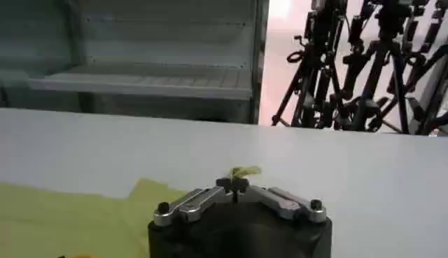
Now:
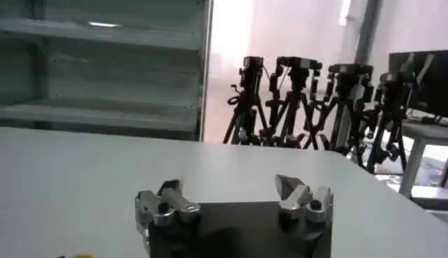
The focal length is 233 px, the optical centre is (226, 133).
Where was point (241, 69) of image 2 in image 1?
[310, 14]
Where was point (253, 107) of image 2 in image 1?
[323, 65]
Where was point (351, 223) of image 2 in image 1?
out of view
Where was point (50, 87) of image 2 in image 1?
[88, 52]
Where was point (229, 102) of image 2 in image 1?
[289, 59]
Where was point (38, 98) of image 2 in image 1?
[76, 65]
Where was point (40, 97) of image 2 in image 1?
[78, 63]
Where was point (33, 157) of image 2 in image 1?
[50, 166]
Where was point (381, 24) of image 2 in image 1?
out of view
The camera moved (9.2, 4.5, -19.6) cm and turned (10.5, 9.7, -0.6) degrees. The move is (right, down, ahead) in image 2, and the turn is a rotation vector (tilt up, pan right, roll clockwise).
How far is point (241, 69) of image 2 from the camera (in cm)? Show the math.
In image 1: (310, 14)
Lens distortion: small
With the camera's turn undone = (310, 14) rotated by (-10.5, -9.7, 0.6) degrees = (264, 68)
Disparity in x = 264 - 241 = 23 px
Pixels from centre = 264 - 226 = 38 px
Depth = (focal length * move right - pixels from centre * move ahead) / disparity = (233 * 9.2 - 38 * (-19.6)) / 23 = (2143.6 - (-744.8)) / 23 = 2888.4 / 23 = 125.6 cm
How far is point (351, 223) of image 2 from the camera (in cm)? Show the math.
In image 1: out of view, so can't triangulate
Depth ~ 33.5 cm
